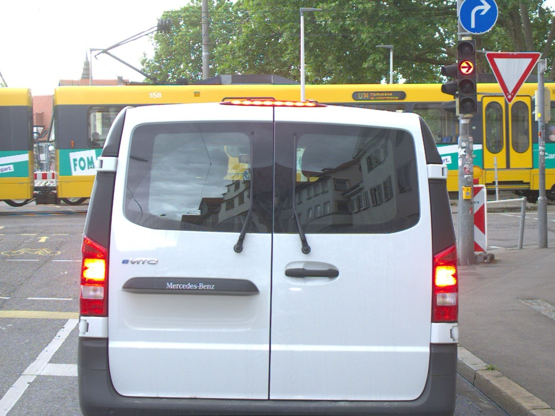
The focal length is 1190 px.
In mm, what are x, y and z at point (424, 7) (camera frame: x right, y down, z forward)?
(5189, -7050, 42140)

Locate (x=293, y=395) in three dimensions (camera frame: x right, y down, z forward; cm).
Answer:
(7, 85, 545)

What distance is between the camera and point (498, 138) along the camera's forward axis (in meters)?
35.8

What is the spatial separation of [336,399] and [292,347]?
31 cm

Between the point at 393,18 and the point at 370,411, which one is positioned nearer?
the point at 370,411

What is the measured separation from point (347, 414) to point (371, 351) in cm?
30

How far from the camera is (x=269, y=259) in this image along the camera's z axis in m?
5.44

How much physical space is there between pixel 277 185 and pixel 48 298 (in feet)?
27.9

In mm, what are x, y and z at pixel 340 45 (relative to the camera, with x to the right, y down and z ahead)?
(2349, -6025, 44512)

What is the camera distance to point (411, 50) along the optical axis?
4965cm

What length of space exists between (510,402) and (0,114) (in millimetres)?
25518

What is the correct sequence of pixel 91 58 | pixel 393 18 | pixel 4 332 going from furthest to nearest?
pixel 393 18 → pixel 91 58 → pixel 4 332

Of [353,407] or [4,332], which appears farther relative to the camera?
[4,332]

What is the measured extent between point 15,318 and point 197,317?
6753 mm

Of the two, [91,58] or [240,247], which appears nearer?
[240,247]

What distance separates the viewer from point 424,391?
550 centimetres

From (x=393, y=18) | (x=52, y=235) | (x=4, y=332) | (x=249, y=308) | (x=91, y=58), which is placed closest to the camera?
(x=249, y=308)

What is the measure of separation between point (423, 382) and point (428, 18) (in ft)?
124

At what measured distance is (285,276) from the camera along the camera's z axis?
5432mm

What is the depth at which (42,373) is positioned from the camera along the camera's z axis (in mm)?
8862

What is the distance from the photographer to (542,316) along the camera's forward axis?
1216 cm

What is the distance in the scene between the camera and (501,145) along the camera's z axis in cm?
3312

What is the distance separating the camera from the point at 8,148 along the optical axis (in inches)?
1241
